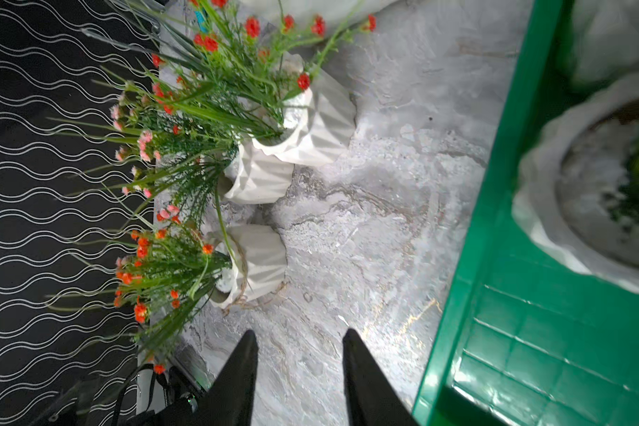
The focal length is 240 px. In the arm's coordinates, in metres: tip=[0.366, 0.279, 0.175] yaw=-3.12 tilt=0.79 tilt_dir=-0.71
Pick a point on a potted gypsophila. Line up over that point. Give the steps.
Potted gypsophila: at (582, 201)
Spot straight below the gripper: (407, 273)
Error right in the image: about 0.095 m
Error up in the image: about 0.056 m
Image right, in the arm's axes = (cos(yaw), sin(yaw)) = (cos(-3.12), sin(-3.12)) = (-1.000, -0.022)
Image up, in the arm's axes = (-sin(yaw), cos(yaw)) = (0.022, -1.000)
Move = error right * image right + error up * image up = 0.095 * (-1.000, -0.022) + 0.056 * (0.022, -1.000) = (-0.094, -0.058) m
Target = tip + move = (0.366, 0.279) + (-0.094, -0.058) = (0.272, 0.221) m
Distance to move = sqrt((-0.094)^2 + (-0.058)^2) = 0.110 m
Already lined up (within 0.02 m)? 0.110 >= 0.02, so no
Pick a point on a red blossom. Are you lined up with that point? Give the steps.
Red blossom: at (251, 24)
Spot straight below the gripper: (407, 273)
Error right in the image: about -0.057 m
Error up in the image: about 0.160 m
Image right, in the arm's axes = (cos(yaw), sin(yaw)) = (cos(-3.12), sin(-3.12)) = (-1.000, -0.022)
Image up, in the arm's axes = (-sin(yaw), cos(yaw)) = (0.022, -1.000)
Move = error right * image right + error up * image up = -0.057 * (-1.000, -0.022) + 0.160 * (0.022, -1.000) = (0.061, -0.159) m
Target = tip + move = (0.366, 0.279) + (0.061, -0.159) = (0.427, 0.120) m
Distance to move = sqrt(0.061^2 + (-0.159)^2) = 0.170 m
Lined up (within 0.02 m)? 0.170 >= 0.02, so no
